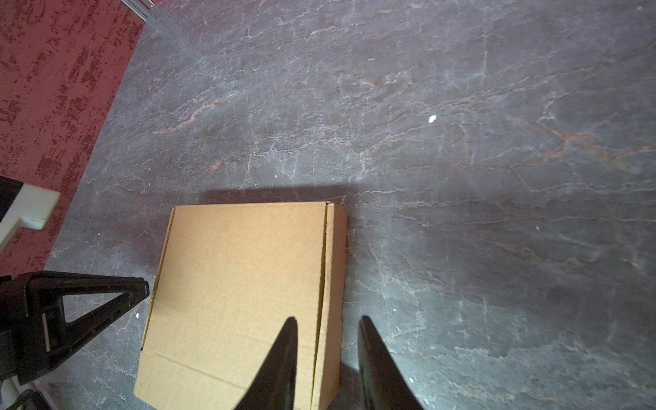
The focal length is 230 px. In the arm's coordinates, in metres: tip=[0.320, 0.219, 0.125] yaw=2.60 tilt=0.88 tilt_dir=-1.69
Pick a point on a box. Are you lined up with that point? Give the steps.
Box: pixel (241, 284)
Going straight down, the gripper lands at: (382, 304)
Gap right in the picture ≈ -0.111 m
Gap up in the picture ≈ 0.015 m
Picture right, in the arm's axes = (cos(yaw), sin(yaw)) = (cos(2.60), sin(2.60)) = (-0.857, 0.516)
Picture up, in the arm's axes = (-sin(yaw), cos(yaw)) = (-0.516, -0.857)
Move = gap right · picture right + gap up · picture up = -0.111 · (-0.857, 0.516) + 0.015 · (-0.516, -0.857) = (0.087, -0.070) m
New position = tip + move = (0.320, 0.219) + (0.087, -0.070) = (0.407, 0.149) m
Length of the move = √(0.087² + (-0.070)²) = 0.112 m
Lined up (within 0.02 m)? 0.112 ≥ 0.02, so no
